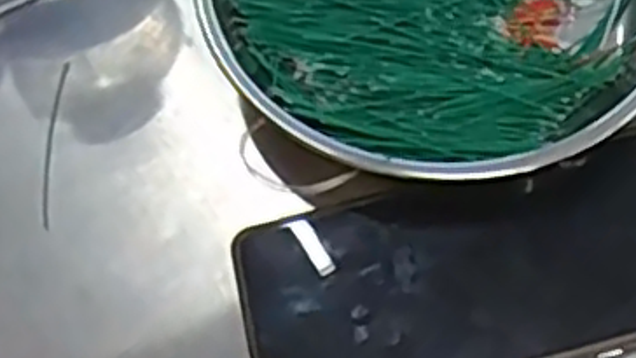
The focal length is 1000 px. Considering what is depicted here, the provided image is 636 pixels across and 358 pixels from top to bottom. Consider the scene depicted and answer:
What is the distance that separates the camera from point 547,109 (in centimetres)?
37.5

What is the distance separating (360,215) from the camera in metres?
0.364

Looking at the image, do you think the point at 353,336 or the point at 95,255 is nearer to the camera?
the point at 353,336

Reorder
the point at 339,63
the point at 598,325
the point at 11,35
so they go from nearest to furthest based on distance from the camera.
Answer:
the point at 598,325 < the point at 339,63 < the point at 11,35

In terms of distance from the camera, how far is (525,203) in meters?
0.365

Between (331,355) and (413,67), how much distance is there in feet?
0.370

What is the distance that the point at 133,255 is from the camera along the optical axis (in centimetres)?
38.0

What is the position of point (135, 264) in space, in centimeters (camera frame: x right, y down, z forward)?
(-6.7, 3.2, 37.9)

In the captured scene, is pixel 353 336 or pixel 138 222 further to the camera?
pixel 138 222

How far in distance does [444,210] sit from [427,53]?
62mm

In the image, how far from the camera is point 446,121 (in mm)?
368

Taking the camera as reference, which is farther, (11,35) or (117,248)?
(11,35)

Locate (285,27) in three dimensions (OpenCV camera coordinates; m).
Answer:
(-0.012, -0.058, 0.389)

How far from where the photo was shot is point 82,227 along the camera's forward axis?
0.390 m

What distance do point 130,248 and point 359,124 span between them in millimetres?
97

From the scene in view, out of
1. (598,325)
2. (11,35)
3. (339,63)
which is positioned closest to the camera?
(598,325)

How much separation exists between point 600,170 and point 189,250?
0.507ft

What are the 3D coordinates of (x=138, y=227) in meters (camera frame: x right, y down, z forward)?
(-0.066, 0.018, 0.384)

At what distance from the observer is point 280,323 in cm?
34.7

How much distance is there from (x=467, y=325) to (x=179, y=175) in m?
0.126

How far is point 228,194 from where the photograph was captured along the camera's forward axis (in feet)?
1.264

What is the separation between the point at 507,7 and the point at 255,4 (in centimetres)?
9.8

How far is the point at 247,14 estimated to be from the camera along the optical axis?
39.4 cm
